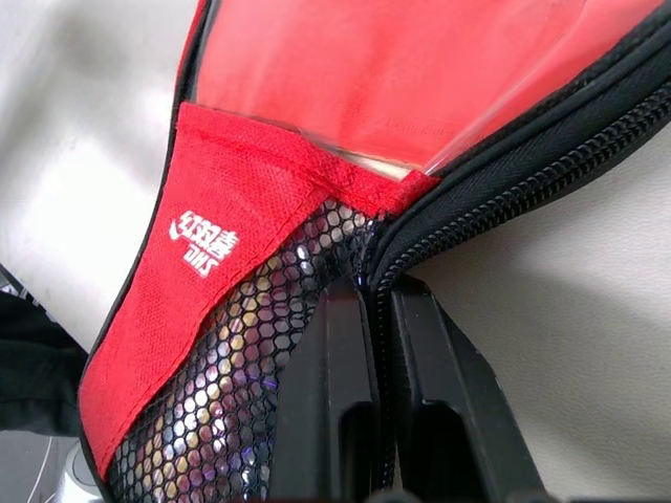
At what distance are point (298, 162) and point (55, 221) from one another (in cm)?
19.8

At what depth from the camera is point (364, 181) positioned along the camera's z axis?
0.318 ft

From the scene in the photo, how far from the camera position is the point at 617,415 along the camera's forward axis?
0.281 ft

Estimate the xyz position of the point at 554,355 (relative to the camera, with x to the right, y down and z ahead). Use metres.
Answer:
(0.050, 0.023, 0.092)

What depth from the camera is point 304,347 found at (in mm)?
69

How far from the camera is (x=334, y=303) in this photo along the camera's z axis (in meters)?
0.08

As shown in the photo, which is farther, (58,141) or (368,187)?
(58,141)

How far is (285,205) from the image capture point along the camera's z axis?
0.10m

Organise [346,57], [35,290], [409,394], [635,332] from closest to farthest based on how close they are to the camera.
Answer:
[409,394] < [635,332] < [346,57] < [35,290]

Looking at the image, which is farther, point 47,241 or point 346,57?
point 47,241

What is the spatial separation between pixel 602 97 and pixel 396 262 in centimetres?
4.5

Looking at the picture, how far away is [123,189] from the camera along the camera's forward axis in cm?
20.5

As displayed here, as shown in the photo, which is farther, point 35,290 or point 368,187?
point 35,290

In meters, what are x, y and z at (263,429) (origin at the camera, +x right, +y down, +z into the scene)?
(-0.016, 0.041, 0.094)

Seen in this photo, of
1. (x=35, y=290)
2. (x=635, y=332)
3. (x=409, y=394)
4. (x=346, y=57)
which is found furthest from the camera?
(x=35, y=290)

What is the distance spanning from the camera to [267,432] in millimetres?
94

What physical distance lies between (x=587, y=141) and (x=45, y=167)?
0.957 ft

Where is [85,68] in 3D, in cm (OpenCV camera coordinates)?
(-15.8, -11.7, 25.6)

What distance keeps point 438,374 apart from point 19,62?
39.0 centimetres

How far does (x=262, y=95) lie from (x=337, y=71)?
29 millimetres

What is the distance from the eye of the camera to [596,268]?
0.298 ft

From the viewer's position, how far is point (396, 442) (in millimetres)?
71
